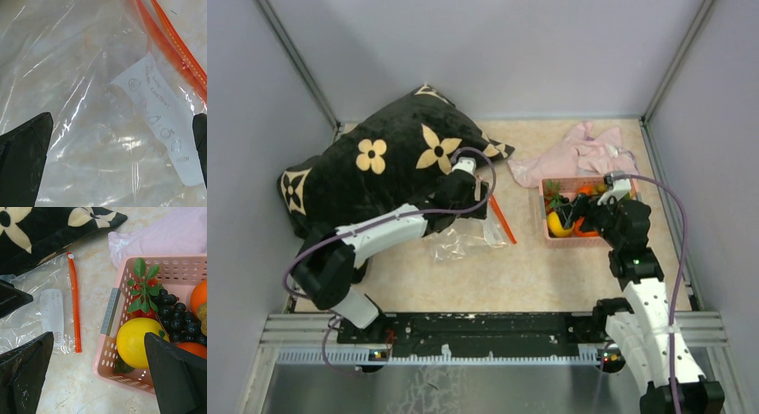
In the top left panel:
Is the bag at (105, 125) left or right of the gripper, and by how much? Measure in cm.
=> My estimate is 1.7 centimetres left.
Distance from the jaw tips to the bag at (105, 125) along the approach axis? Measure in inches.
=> It's 1.8 inches.
